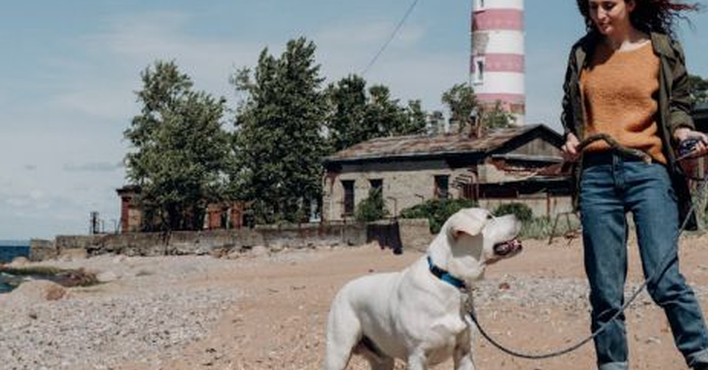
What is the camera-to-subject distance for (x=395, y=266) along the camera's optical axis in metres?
26.9

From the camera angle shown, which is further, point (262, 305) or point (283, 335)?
point (262, 305)

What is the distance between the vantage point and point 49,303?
22001 mm

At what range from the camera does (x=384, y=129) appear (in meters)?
54.6

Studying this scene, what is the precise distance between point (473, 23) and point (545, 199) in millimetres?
20651

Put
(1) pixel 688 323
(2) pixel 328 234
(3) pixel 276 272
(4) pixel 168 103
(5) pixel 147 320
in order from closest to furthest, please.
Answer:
(1) pixel 688 323
(5) pixel 147 320
(3) pixel 276 272
(2) pixel 328 234
(4) pixel 168 103

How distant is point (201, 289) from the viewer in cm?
2125

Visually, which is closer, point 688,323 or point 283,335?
point 688,323

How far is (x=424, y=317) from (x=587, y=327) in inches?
184

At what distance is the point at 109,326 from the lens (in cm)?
1507

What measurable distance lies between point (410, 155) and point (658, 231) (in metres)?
39.0

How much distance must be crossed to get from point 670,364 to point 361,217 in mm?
37948

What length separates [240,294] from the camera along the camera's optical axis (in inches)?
729

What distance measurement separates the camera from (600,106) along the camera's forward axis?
7.44 meters

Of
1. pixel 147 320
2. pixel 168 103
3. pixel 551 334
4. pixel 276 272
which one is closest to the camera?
pixel 551 334

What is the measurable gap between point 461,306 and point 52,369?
21.0ft

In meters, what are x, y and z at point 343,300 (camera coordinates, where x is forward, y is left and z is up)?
(7.24, 0.07, -0.73)

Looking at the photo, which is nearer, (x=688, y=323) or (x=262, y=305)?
(x=688, y=323)

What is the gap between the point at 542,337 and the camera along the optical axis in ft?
35.1

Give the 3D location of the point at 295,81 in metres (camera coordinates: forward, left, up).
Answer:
(52.79, 2.69, 4.78)

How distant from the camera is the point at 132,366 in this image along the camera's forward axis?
11250 mm

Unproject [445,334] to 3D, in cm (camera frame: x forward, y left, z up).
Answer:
(666, -52, -85)

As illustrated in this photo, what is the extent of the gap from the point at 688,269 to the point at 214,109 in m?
41.3
